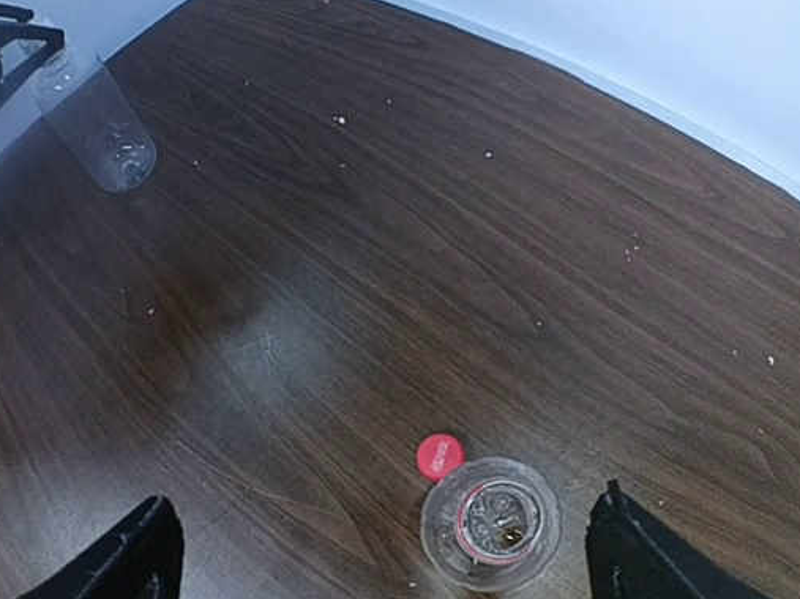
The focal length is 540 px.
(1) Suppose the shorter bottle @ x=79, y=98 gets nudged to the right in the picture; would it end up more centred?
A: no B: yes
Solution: B
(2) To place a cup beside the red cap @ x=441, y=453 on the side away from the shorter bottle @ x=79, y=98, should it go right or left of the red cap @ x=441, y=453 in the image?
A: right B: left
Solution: A
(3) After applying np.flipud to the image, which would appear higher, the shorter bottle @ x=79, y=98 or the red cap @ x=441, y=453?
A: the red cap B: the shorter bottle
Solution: A
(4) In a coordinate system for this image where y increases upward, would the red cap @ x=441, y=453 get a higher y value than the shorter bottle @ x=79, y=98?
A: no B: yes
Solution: A
